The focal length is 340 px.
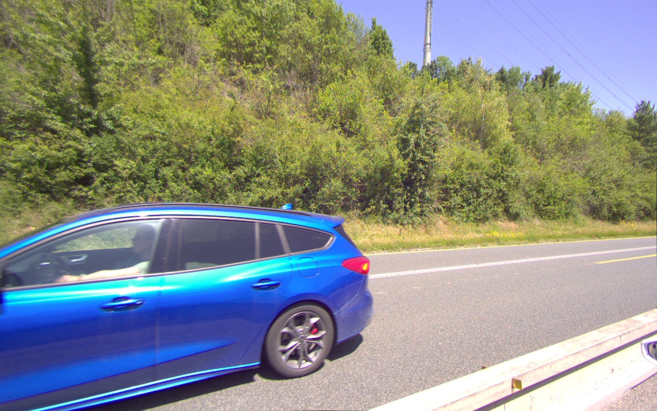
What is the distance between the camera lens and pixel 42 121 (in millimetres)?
9521

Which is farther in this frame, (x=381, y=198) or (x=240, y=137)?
(x=381, y=198)

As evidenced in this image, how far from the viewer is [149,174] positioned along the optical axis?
1112cm

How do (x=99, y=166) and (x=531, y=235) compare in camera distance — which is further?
(x=531, y=235)

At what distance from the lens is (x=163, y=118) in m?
10.9

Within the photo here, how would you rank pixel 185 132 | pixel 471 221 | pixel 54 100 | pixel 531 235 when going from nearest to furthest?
pixel 54 100 → pixel 185 132 → pixel 531 235 → pixel 471 221

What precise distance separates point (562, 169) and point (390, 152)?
19.5m

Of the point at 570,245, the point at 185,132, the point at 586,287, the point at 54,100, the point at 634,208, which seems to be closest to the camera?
the point at 586,287

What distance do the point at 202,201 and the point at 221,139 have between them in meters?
2.35

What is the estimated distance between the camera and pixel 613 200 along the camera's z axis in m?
27.7

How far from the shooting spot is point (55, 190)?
9891mm

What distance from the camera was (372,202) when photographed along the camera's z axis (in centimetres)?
1560

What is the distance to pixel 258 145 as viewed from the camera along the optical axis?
13736 millimetres

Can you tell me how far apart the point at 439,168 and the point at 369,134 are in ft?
13.9

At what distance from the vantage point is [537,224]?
68.8ft

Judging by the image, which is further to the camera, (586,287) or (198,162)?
(198,162)

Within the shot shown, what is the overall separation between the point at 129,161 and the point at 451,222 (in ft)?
48.0

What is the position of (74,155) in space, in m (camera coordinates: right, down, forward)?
(-7.60, -1.49, 9.96)

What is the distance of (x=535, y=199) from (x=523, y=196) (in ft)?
2.69

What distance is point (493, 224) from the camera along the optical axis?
1903cm

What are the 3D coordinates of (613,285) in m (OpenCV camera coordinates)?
(5.62, 1.48, 6.70)

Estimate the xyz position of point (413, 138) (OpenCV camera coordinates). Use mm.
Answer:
(3819, -3079, 15665)

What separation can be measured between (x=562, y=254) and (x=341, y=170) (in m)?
8.66
